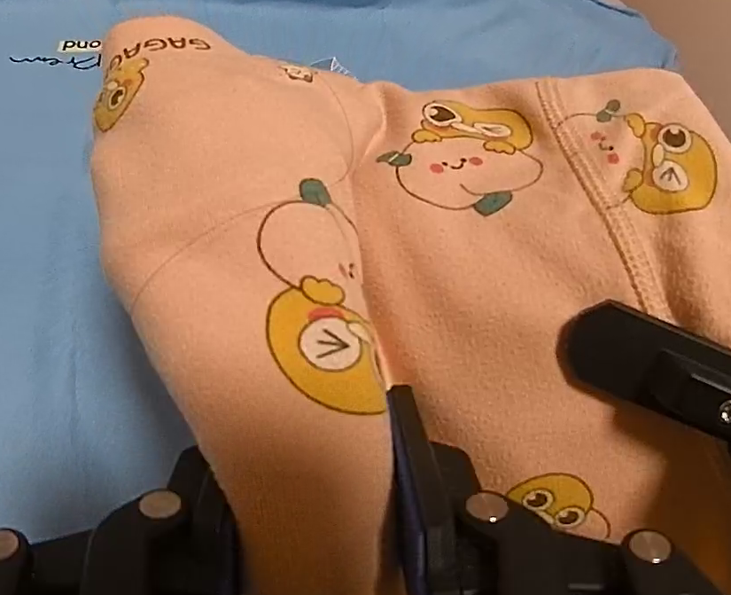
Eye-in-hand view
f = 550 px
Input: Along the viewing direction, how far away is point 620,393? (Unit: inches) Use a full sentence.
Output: Seen from the camera, point 620,393 lies at a depth of 4.4 in.
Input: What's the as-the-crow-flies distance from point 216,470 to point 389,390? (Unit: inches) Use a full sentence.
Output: A straight line from point 216,470 to point 389,390 would be 1.7 in long.
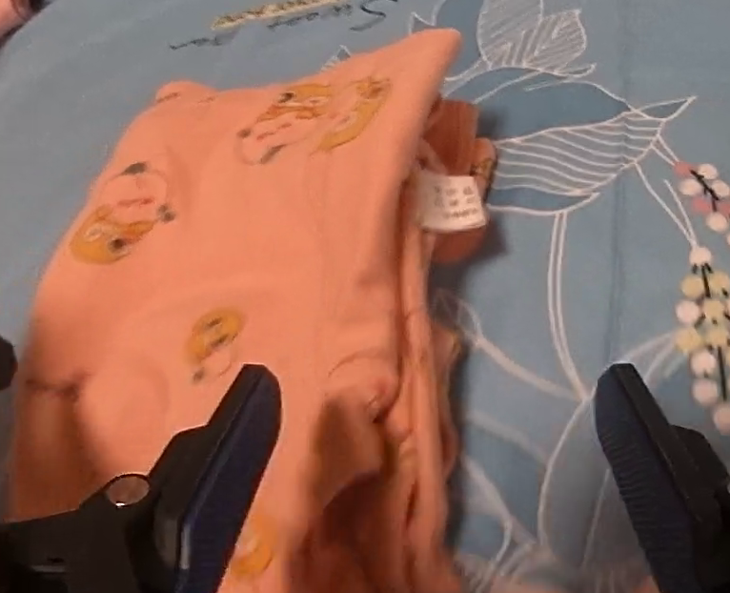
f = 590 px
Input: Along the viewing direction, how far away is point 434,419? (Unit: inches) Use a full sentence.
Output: Seen from the camera, point 434,419 lies at a depth of 6.2 in.
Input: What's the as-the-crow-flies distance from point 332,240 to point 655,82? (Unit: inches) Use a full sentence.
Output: A straight line from point 332,240 to point 655,82 would be 5.9 in long.
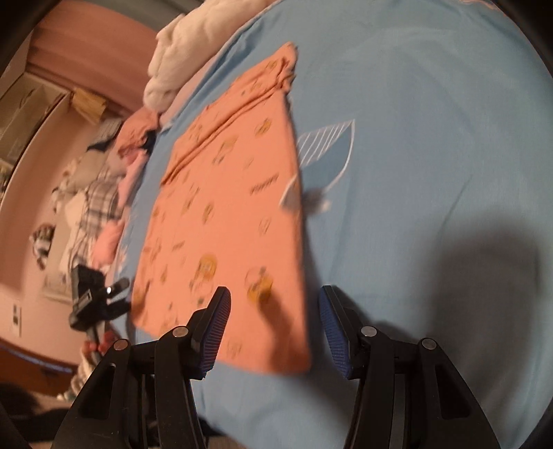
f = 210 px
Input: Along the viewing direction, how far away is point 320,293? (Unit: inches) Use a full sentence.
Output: Seen from the camera, point 320,293 lies at a depth of 3.9 in.
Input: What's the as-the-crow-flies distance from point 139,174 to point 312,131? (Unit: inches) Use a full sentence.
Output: A straight line from point 139,174 to point 312,131 would be 32.4 in long.
